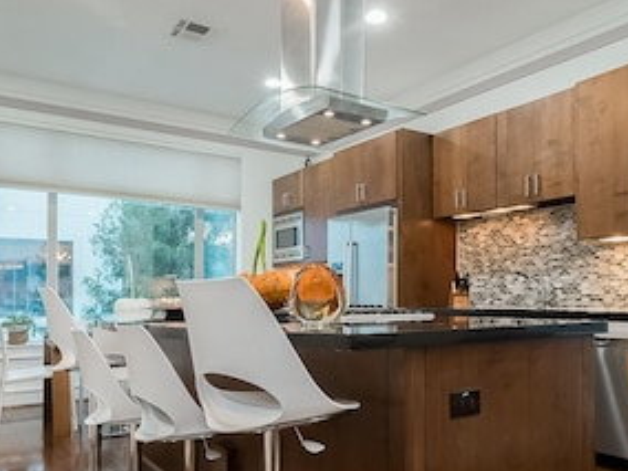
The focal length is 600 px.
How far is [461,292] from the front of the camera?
5.15m

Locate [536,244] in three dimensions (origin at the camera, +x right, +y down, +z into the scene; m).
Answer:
(1.73, 0.07, 4.57)

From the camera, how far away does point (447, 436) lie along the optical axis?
1.64 m

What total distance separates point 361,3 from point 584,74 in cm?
208

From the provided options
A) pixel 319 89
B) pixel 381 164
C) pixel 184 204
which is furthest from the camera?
pixel 184 204

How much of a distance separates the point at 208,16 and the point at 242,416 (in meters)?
3.49

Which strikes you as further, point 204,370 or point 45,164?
point 45,164

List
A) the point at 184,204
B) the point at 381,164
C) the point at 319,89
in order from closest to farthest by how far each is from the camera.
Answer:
the point at 319,89 → the point at 381,164 → the point at 184,204

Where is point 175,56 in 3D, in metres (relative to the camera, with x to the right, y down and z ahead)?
(-1.13, -1.48, 5.01)

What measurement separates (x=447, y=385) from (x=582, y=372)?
0.68 m

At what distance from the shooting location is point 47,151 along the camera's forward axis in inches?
226

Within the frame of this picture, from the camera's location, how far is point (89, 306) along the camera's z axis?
19.6 ft

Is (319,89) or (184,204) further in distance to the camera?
(184,204)

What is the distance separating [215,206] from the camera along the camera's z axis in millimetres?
6604

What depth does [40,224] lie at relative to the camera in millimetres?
5747

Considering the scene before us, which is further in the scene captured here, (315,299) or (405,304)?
(405,304)

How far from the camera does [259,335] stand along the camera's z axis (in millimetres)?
1375

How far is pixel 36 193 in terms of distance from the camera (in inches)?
225

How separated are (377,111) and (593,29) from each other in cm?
213

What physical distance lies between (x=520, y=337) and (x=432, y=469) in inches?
18.7

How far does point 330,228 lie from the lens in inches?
228

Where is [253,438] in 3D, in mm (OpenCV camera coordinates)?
(-233, 801, 2360)

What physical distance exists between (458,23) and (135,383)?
358cm
